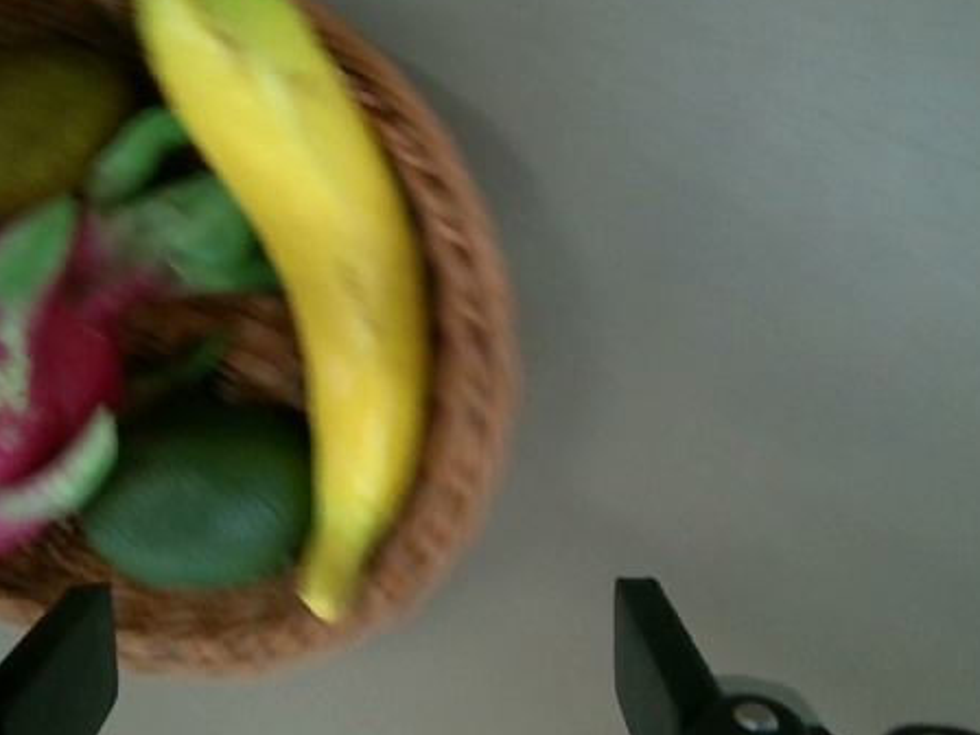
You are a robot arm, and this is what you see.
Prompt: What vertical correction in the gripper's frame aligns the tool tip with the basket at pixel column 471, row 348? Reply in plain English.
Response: Go 0.031 meters up.

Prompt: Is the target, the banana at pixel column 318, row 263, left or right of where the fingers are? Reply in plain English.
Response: Confirmed: left.

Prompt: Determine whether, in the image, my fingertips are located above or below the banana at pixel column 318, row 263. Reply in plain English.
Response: The fingertips appear below the banana at pixel column 318, row 263 in the image.

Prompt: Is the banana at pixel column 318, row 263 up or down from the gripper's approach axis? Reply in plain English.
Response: Go up.

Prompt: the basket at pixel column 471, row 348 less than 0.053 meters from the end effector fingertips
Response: nope

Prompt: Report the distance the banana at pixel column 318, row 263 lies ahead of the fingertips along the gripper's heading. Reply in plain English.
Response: Something like 0.082 meters.

